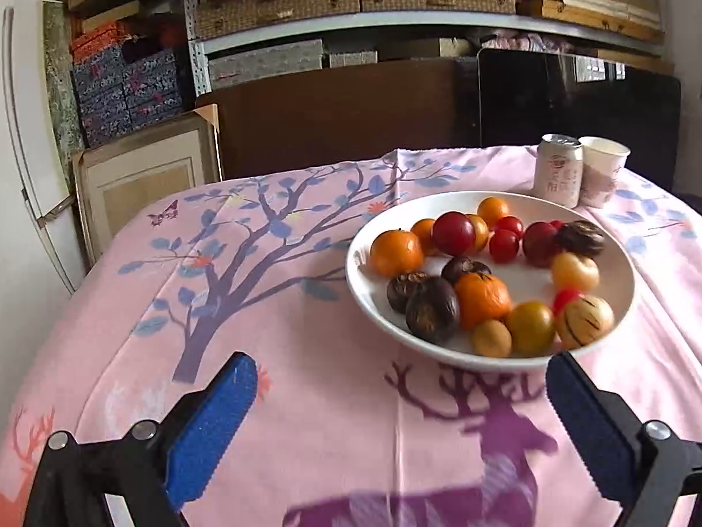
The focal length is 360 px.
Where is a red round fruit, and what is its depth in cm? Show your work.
Location: (452, 232)
Edges: (433, 226), (475, 240)
Size in pixels = sqrt((475 - 433)^2 + (240 - 226)^2) = 44 px
Real size ≈ 3.9 cm
Depth = focal length * real size / size in pixels = 360 * 3.9 / 44 = 31.9 cm
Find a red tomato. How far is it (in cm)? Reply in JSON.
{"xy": [513, 224], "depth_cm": 34.3}
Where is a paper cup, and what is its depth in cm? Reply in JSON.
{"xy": [602, 157], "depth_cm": 38.7}
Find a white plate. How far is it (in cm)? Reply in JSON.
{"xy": [525, 281], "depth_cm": 30.7}
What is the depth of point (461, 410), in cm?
21.0
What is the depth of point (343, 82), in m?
1.02
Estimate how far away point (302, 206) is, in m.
0.46
